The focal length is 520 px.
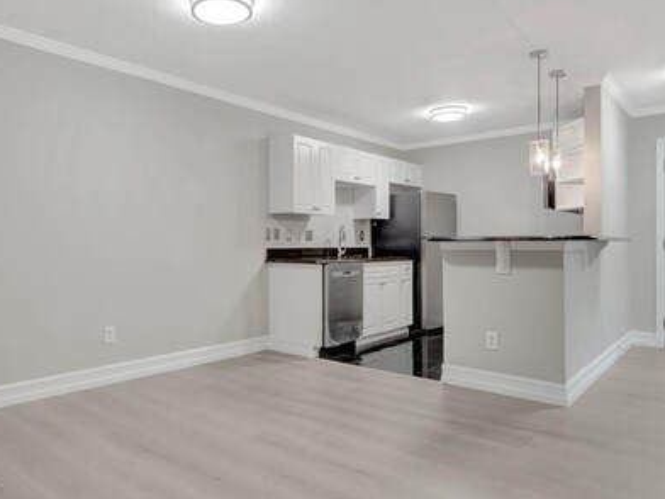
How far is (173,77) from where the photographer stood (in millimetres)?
4277

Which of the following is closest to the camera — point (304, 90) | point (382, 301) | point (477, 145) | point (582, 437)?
point (582, 437)

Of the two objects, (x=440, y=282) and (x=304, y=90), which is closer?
(x=304, y=90)

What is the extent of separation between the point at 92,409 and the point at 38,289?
3.00 ft

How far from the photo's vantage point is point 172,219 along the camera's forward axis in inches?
168

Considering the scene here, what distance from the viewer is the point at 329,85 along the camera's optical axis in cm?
471

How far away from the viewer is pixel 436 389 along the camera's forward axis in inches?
151

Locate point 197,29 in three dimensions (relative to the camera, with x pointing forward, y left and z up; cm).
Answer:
(340, 91, 147)

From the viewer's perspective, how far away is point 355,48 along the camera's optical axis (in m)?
3.85

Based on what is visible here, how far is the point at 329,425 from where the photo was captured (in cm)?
302

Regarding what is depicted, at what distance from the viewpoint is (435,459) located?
2.59 meters

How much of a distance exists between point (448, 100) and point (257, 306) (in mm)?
2794

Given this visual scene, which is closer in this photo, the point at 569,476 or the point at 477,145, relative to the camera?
the point at 569,476

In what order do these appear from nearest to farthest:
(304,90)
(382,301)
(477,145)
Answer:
(304,90), (382,301), (477,145)

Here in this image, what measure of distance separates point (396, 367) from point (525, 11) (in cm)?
285

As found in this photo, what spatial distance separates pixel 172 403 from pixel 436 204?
4.37 m

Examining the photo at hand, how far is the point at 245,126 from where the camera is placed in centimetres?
505

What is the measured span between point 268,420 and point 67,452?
112 cm

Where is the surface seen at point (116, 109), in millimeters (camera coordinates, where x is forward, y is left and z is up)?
(3872, 1687, 1089)

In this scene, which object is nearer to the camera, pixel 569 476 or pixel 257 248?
pixel 569 476

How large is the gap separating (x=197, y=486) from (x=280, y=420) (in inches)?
36.2

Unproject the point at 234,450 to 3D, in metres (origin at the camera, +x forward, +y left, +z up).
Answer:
(2.60, 0.50, -1.02)

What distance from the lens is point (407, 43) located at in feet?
12.4
